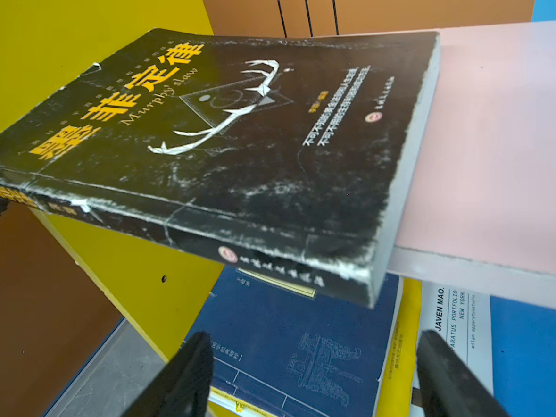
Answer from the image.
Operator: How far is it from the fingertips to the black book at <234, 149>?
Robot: About 6.6 cm
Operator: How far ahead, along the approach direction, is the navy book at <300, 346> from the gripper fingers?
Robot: About 12.1 cm
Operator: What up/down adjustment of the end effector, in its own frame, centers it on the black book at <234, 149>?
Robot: 4.1 cm up
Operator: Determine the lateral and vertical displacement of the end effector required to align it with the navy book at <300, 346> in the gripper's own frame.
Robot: 0.9 cm to the left, 17.0 cm down
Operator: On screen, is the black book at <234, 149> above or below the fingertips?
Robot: Above
